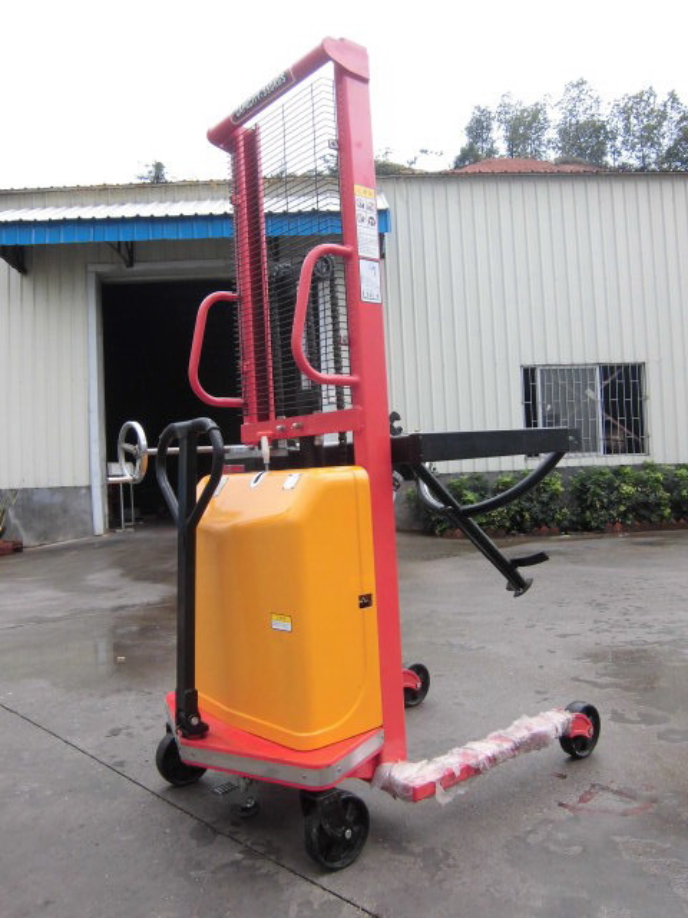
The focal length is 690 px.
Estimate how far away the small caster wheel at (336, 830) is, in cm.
163.8
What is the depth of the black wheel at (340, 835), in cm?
163.8
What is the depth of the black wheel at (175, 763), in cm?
213.6
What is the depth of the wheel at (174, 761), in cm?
213.6
